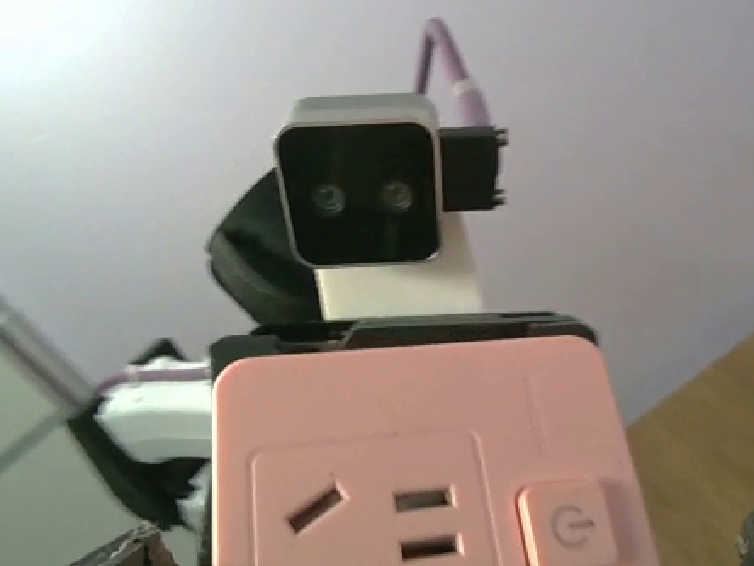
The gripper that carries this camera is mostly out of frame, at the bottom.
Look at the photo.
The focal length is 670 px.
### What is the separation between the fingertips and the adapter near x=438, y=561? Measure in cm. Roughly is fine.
1

